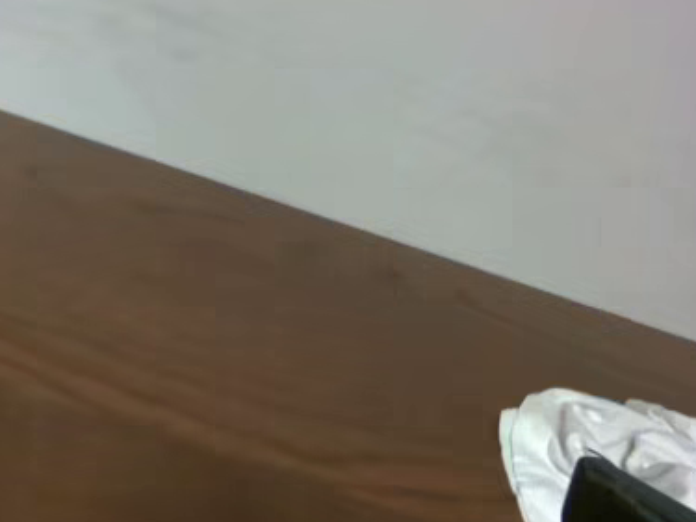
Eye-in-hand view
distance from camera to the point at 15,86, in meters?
0.565 meters.
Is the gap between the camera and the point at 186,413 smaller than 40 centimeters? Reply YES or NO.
YES.
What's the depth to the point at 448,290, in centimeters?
57.9 centimeters.
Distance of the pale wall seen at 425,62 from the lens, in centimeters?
55.9 centimeters.
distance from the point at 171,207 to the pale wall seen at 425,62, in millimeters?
262 millimeters.
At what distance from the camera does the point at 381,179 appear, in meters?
0.608 meters.
